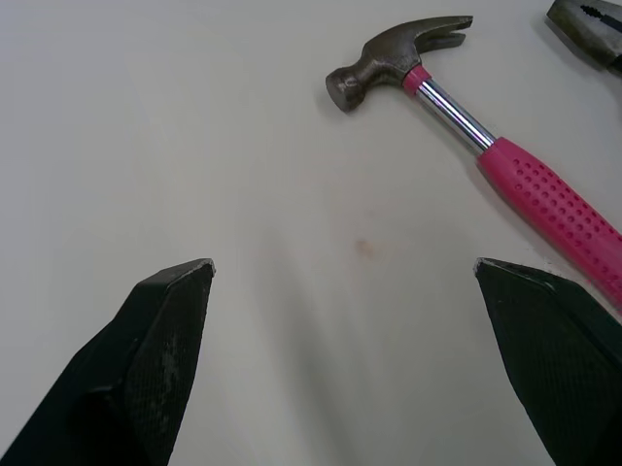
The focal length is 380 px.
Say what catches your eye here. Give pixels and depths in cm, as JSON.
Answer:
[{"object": "hammer", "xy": [457, 111], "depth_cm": 17.8}]

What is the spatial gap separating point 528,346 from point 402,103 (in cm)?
14.4

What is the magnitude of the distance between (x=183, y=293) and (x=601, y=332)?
0.07 meters

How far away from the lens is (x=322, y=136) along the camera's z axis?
0.635 feet

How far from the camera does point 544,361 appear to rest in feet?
0.24

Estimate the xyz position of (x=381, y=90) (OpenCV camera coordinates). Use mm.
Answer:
(35, -74, 195)

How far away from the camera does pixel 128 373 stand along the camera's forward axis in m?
0.06

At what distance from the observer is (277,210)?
187mm

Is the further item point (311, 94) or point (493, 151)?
point (311, 94)

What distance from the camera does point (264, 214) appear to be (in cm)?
18.7

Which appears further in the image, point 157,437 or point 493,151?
point 493,151

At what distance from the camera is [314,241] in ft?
0.60

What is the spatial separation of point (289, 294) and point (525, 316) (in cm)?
11.3

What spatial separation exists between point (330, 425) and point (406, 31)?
0.18 metres

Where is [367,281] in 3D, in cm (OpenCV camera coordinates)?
(2.5, 2.1, 17.5)

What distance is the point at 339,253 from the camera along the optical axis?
0.18m

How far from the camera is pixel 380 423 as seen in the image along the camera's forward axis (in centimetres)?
16.0

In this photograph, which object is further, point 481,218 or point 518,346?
point 481,218
